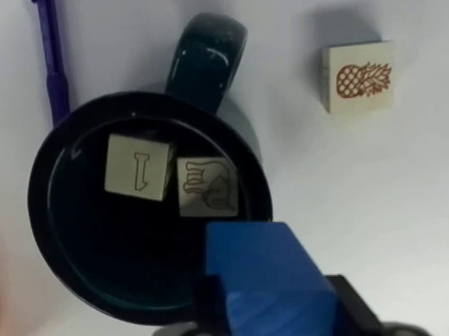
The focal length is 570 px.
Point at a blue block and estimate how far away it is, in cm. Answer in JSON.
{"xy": [275, 284], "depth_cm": 15.5}
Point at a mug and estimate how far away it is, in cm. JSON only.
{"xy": [119, 243], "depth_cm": 29.7}
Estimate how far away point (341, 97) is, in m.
0.273
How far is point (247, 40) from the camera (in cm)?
29.6
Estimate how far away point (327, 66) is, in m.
0.279
